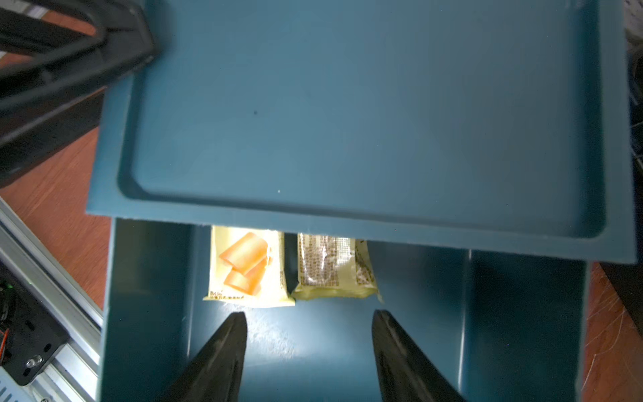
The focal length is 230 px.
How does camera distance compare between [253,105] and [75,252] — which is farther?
[75,252]

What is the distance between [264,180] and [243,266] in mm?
66

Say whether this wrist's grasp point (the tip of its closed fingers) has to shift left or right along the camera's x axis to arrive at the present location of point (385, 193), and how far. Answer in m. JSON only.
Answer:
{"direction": "right", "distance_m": 0.027}

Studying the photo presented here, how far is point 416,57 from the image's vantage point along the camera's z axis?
0.302 feet

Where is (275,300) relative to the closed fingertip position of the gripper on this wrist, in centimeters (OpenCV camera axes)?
(-2.2, 0.4, 3.5)

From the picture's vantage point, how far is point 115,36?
71mm

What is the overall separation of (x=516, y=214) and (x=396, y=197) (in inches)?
1.73

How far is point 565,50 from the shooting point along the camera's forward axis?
0.296ft

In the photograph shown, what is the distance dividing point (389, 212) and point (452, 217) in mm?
23

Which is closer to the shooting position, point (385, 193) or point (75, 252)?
point (385, 193)

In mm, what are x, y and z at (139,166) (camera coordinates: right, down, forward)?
(-63, -11, 82)

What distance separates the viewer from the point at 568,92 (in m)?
0.089

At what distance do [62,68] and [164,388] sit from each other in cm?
20.9

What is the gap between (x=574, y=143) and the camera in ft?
0.285

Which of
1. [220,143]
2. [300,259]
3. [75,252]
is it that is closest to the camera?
[220,143]

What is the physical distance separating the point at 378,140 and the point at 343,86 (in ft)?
0.082

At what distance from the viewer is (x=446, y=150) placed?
8.7cm

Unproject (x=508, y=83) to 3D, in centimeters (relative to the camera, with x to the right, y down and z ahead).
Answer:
(7.7, -4.2, 8.9)

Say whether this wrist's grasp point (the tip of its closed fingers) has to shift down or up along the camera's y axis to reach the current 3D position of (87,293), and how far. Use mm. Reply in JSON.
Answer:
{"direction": "down", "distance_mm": 63}

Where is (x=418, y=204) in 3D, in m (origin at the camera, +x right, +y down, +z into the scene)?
(0.040, 0.002, 0.085)

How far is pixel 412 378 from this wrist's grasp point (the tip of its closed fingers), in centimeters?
4.3

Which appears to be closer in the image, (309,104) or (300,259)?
(309,104)

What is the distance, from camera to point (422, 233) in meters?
0.075

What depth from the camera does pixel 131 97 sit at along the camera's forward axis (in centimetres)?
7.9

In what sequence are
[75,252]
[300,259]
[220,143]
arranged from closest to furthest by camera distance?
[220,143]
[300,259]
[75,252]

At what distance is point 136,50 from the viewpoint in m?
0.074

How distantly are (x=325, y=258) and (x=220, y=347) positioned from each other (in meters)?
0.067
